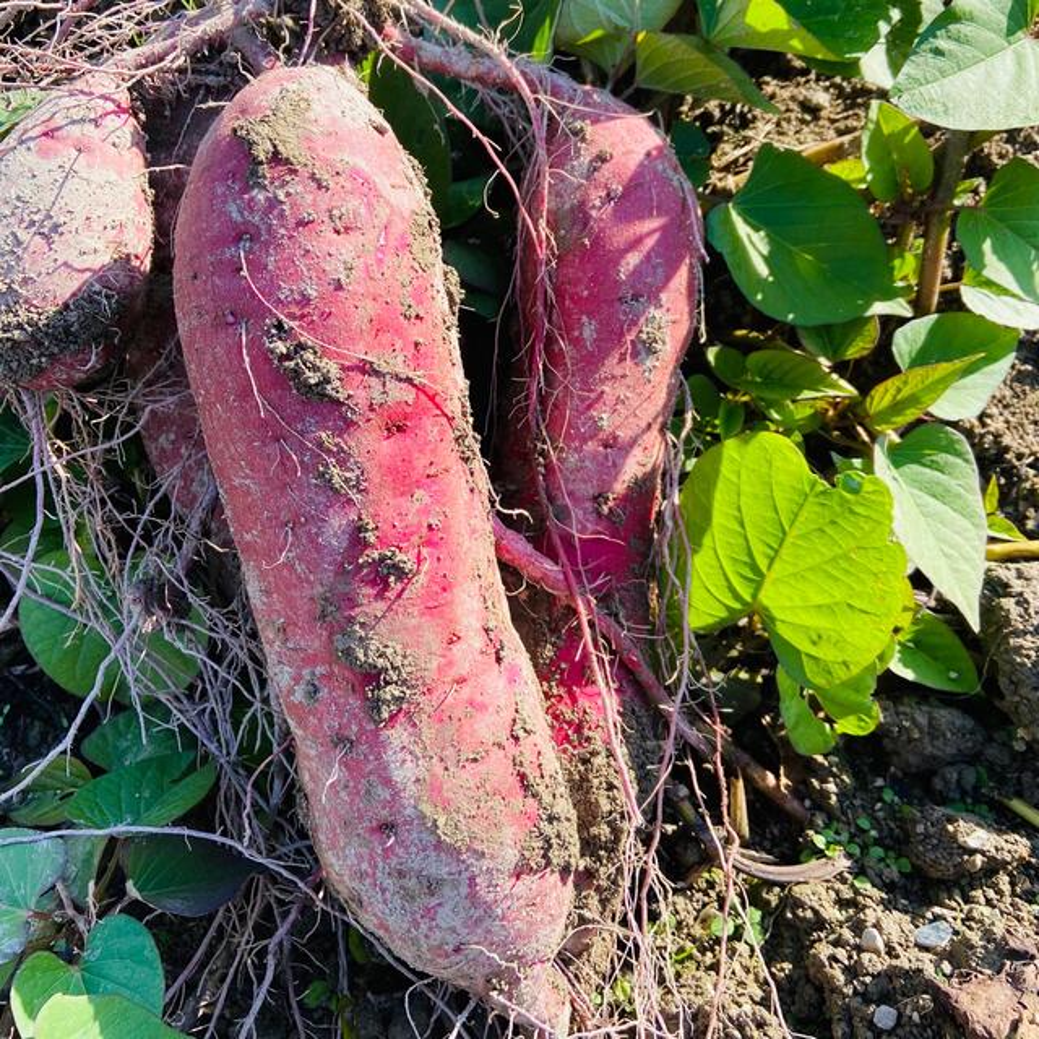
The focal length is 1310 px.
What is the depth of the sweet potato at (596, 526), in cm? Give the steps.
Endpoints: (674, 155), (581, 907)
True span: about 19.8 cm
Span in pixels = sqrt((674 - 581)^2 + (907 - 155)^2) = 758 px
Distance = focal length * true span / span in pixels = 1310 * 19.8 / 758 = 34.2 cm
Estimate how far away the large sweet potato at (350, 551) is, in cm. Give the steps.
Endpoints: (283, 66), (501, 1012)
True span: about 22.2 cm
Span in pixels = sqrt((501 - 283)^2 + (1012 - 66)^2) = 971 px
Distance = focal length * true span / span in pixels = 1310 * 22.2 / 971 = 30.0 cm
